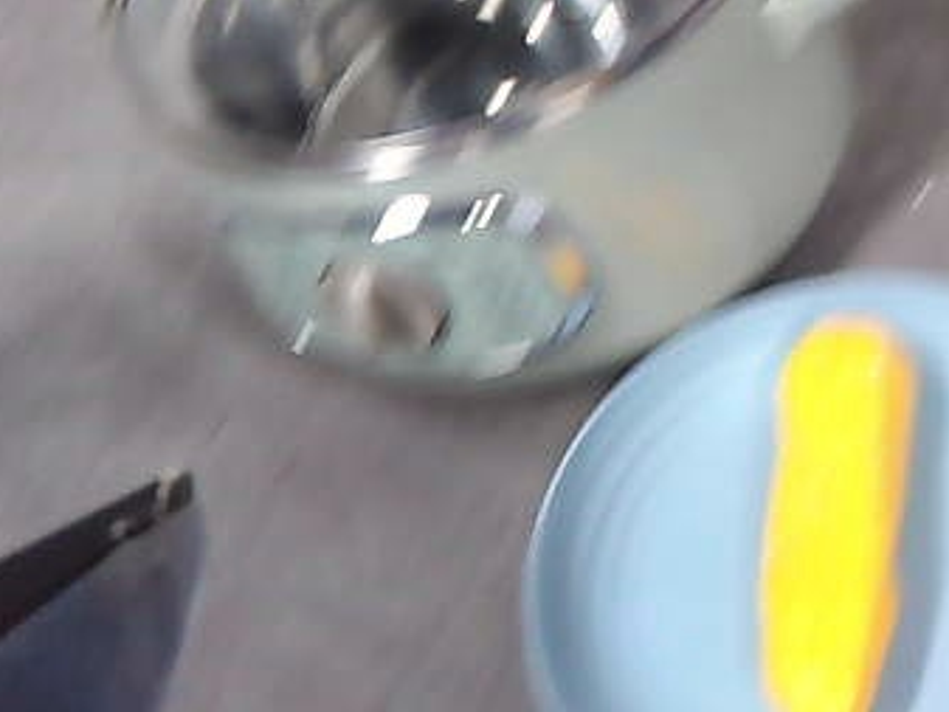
What's the image-vertical offset of the corn located at <834, 527> from the gripper's line in the wrist camera, in centimeters? Use a full sentence.
In the wrist camera image, the vertical offset of the corn located at <834, 527> from the gripper's pointing line is 12.7cm down.

How far in the gripper's pointing direction does the corn located at <834, 527> lie beyond the fingertips, in centimeters? Use a full sentence.
Ignoring sideways offset, the corn located at <834, 527> is ahead of the fingertips along the tool axis by 19.0cm.

What is the distance that the fingertips are from the plate located at <654, 671>, in centimeters? Use a full sentence.
The distance separating the plate located at <654, 671> from the fingertips is 26.3cm.

Could you work out how far sideways the hand must move to line up with the steamer located at <558, 128>, in centimeters? Use a full sentence.
Seen from the wrist camera, the steamer located at <558, 128> is offset from the fingertips by 2.1cm to the left.

